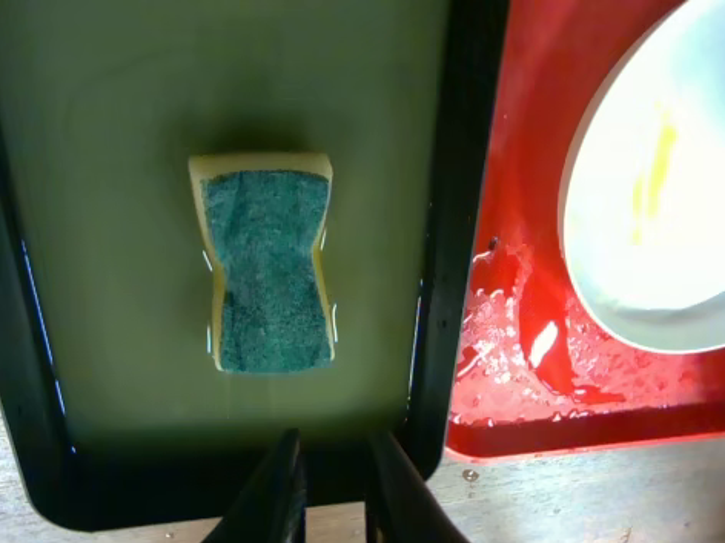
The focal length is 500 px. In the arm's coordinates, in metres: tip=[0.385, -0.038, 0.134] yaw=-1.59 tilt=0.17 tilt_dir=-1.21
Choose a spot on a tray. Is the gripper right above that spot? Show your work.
Tray: at (561, 391)
Where the gripper would land: (293, 251)
Offset right in the image ~ 0.156 m
Offset up in the image ~ -0.106 m
Image right, in the arm's axes = (cos(yaw), sin(yaw)) = (cos(-1.59), sin(-1.59)) = (-0.019, -1.000)
Image up, in the arm's axes = (-sin(yaw), cos(yaw)) = (1.000, -0.019)
Move = offset right * image right + offset up * image up = 0.156 * (-0.019, -1.000) + (-0.106) * (1.000, -0.019) = (-0.109, -0.154) m
New position = tip + move = (0.385, -0.038) + (-0.109, -0.154) = (0.276, -0.192) m
Length of the move = sqrt((-0.109)**2 + (-0.154)**2) = 0.189 m
Lined up (within 0.02 m)? 0.189 >= 0.02, so no
